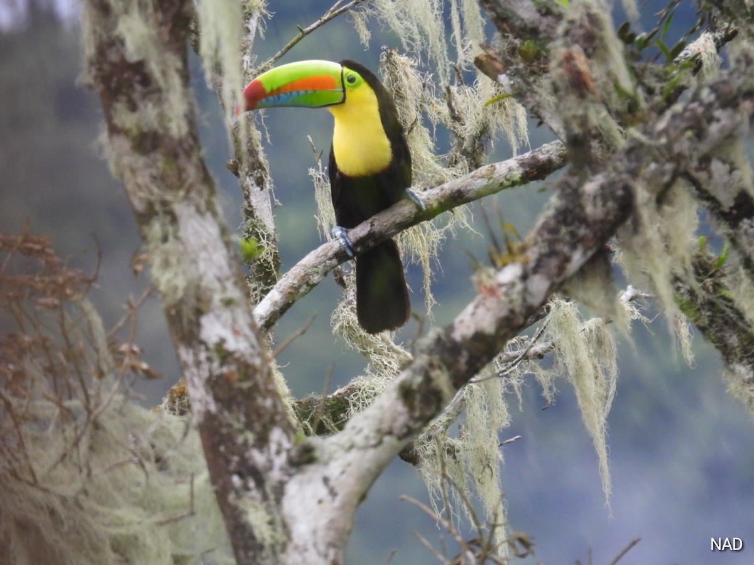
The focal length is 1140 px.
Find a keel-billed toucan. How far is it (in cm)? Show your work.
Location: (354, 169)
Endpoints: (320, 63), (402, 324)
Apparent size = √((402 − 320)² + (324 − 63)²) = 274 px
Physical size ≈ 37.0 cm
Depth = focal length × physical size / apparent size = 1140 × 37.0 / 274 = 153.9 cm
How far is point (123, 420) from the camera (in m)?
1.02
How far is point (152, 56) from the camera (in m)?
0.93
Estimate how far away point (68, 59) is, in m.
1.69
